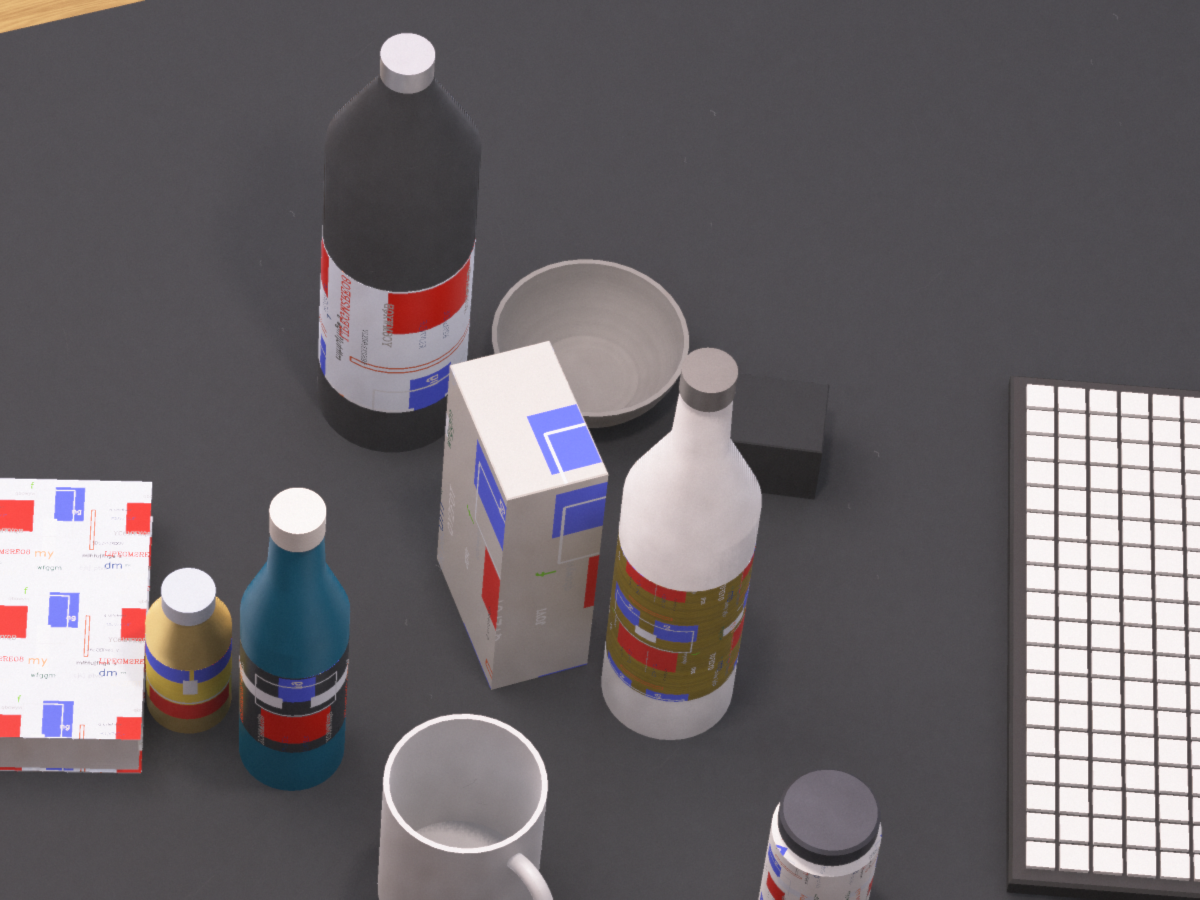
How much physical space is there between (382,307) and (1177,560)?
19.40 inches

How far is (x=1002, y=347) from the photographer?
3.029 metres

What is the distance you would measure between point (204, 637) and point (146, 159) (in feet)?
1.391

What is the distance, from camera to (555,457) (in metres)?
2.724

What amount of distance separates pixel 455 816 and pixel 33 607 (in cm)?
27.0

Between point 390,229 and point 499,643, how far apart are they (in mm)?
244

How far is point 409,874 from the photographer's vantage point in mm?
2701

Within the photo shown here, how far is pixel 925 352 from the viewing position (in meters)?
3.023

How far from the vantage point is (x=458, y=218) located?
2.797m

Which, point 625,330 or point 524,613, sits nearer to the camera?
point 524,613

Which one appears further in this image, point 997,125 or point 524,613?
point 997,125

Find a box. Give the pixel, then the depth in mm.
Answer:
(520, 514), 2722 mm

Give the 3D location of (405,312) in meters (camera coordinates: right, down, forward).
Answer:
(-0.111, -0.079, 2.843)

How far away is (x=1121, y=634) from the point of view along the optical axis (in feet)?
9.488

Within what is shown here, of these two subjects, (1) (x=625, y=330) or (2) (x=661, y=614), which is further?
(1) (x=625, y=330)

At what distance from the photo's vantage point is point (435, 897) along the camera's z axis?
270.5cm

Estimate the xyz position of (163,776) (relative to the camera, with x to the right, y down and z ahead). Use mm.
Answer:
(-247, 184, 2809)

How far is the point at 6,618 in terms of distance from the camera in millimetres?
2823
